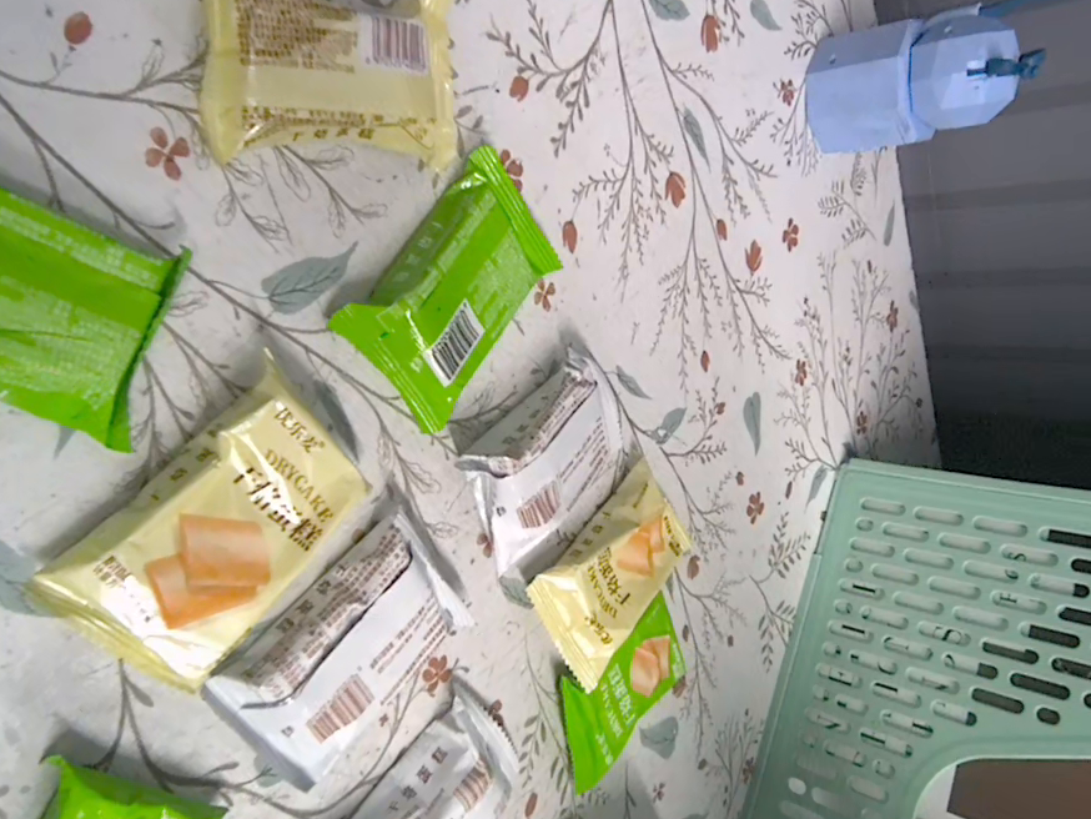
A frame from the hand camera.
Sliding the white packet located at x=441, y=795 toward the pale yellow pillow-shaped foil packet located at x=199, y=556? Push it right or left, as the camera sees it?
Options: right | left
left
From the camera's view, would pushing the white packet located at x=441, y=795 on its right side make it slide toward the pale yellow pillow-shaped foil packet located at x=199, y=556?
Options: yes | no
yes
